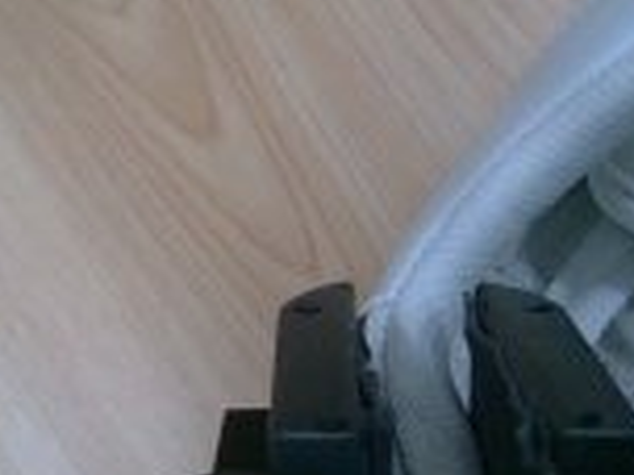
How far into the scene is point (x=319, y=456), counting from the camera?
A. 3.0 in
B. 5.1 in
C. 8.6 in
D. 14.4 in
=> A
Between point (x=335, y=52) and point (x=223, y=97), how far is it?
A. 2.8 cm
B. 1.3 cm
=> A
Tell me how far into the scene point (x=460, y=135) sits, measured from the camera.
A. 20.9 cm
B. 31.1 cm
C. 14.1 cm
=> A
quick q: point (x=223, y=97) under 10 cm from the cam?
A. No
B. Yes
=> A
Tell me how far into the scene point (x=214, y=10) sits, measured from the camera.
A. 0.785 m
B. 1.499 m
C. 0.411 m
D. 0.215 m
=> D
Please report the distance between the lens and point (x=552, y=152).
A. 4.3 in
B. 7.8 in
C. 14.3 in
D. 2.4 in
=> A
